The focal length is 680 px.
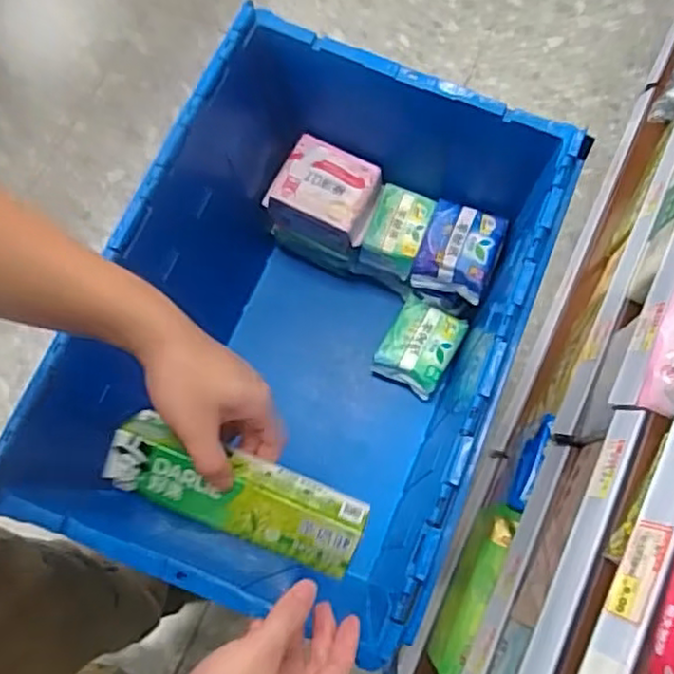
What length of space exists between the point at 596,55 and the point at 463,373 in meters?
1.256

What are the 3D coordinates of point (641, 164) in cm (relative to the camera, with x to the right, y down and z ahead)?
(70.8, -40.1, 150.1)

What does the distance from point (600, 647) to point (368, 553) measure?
523 millimetres

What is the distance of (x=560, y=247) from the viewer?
166.7 centimetres

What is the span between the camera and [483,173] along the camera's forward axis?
0.872 metres

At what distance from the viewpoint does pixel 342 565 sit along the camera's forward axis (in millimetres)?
525

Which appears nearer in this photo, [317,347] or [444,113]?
[444,113]

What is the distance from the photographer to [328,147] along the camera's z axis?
3.105 ft

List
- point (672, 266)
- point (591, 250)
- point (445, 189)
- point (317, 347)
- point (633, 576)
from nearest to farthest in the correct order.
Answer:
point (633, 576) < point (672, 266) < point (445, 189) < point (317, 347) < point (591, 250)

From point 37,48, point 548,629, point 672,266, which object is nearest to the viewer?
point 548,629

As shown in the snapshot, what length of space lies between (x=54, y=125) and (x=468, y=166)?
1.365 m

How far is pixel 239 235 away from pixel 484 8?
48.24 inches

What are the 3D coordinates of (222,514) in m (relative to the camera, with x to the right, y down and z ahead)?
(-0.086, 0.137, 0.534)

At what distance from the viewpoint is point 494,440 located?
1.361m

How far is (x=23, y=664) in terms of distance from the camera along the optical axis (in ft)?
1.992

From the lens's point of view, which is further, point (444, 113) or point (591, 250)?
point (591, 250)

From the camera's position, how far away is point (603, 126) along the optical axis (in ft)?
5.605

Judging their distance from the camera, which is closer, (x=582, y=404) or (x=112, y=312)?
(x=112, y=312)

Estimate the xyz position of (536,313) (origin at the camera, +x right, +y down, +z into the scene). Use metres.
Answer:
(0.472, -0.055, 1.539)

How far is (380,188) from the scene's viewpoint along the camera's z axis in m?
0.966

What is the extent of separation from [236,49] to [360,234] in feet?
0.878

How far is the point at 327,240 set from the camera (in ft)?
3.246

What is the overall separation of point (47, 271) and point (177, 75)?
1.563 metres
